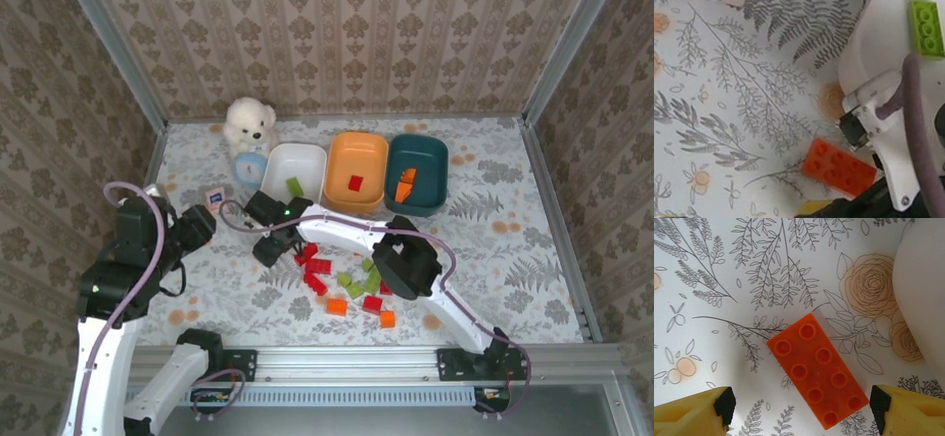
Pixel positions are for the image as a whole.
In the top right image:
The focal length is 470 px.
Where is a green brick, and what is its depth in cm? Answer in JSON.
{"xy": [923, 27], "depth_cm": 48.0}
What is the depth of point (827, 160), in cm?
40.2
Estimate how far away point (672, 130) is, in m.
0.370
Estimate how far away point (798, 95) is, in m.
0.422
